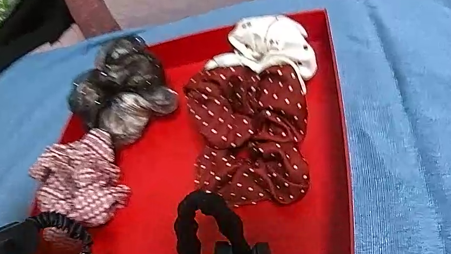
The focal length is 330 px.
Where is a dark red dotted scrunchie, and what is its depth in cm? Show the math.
Position in the image: (253, 138)
Opposite edges: (244, 67), (249, 204)
Size in the image = √((249 - 244)² + (204 - 67)²) = 137 px
Actual size ≈ 8.5 cm
Distance = focal length × actual size / size in the image = 330 × 8.5 / 137 = 20.5 cm
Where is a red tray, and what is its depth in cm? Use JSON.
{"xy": [161, 170], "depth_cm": 25.1}
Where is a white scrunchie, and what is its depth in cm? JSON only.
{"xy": [274, 42], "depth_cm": 23.3}
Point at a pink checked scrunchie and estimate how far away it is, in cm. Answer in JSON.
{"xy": [79, 182], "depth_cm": 23.0}
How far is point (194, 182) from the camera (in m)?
0.235
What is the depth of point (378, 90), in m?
0.231
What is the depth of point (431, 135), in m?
0.195
